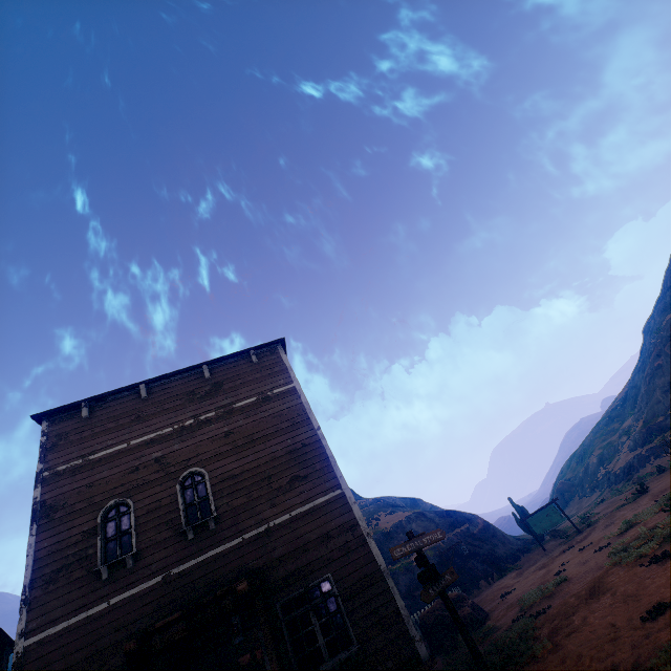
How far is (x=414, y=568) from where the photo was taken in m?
23.7

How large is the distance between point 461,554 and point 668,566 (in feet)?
63.2

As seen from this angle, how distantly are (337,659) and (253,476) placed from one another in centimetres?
462

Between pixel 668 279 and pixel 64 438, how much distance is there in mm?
64561

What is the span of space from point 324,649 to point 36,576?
23.4ft

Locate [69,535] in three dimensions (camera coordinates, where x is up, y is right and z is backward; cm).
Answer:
(-520, -693, -874)

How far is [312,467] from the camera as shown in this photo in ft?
33.3

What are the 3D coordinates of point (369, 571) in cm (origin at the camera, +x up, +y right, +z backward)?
(-593, 85, -841)

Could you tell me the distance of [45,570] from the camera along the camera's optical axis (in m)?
8.22

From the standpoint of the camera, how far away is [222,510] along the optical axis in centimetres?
927

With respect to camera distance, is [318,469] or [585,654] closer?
[585,654]

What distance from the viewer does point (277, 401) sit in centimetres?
1169

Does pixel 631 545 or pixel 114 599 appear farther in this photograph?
pixel 631 545

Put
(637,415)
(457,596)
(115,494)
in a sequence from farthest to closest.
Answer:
(637,415), (457,596), (115,494)

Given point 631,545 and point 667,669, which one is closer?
point 667,669

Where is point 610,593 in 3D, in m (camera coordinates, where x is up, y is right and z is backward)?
(-6.57, 7.00, -8.53)

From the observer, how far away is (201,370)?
1245cm

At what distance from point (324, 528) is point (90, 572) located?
5.79 metres

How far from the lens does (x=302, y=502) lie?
9.48 meters

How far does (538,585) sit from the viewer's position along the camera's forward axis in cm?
1402

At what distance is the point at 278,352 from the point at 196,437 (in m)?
4.19

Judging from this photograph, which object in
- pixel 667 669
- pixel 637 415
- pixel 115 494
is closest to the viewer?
pixel 667 669

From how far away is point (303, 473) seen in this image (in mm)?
10023
